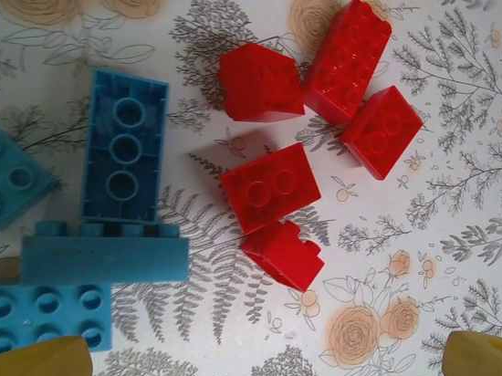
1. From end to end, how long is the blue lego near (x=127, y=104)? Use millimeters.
Estimated 63 mm.
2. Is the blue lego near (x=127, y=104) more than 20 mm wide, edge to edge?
Yes
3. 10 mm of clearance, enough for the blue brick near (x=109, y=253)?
No
